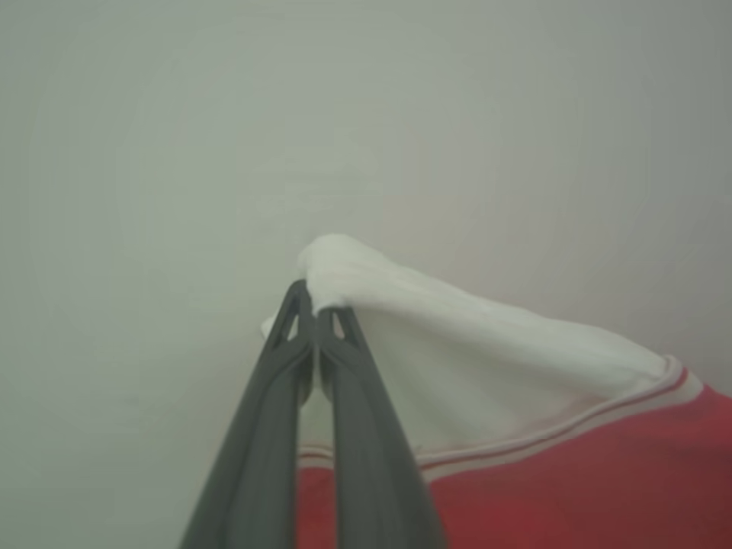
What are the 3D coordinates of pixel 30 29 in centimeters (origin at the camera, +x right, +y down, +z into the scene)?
(-16.2, -11.9, 15.7)

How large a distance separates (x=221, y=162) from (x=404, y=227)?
0.108 m

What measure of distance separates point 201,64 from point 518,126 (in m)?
0.172

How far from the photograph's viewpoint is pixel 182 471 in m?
0.256

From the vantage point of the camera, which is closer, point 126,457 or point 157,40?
point 157,40

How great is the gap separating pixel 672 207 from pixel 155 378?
1.122ft

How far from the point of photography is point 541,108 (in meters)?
0.212

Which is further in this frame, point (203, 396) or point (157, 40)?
point (203, 396)

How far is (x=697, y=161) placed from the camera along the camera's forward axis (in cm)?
23.9

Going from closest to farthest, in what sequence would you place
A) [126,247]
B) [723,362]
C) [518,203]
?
[126,247]
[518,203]
[723,362]

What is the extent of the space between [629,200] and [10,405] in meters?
0.411

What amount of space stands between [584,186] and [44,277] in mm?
318

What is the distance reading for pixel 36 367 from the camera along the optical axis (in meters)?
0.210

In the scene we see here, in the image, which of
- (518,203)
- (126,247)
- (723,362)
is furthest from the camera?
(723,362)

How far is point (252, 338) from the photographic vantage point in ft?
0.739

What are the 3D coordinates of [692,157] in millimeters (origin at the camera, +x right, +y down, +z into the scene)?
(201, -72, 238)

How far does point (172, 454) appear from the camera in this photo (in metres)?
0.250

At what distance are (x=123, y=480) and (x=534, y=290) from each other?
31.2 cm

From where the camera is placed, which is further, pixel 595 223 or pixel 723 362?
pixel 723 362

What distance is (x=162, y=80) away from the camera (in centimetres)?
17.4

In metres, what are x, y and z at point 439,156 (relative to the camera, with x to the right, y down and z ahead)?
(0.040, -0.066, 0.210)

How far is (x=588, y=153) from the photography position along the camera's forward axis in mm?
225

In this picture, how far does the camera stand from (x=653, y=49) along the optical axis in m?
0.214
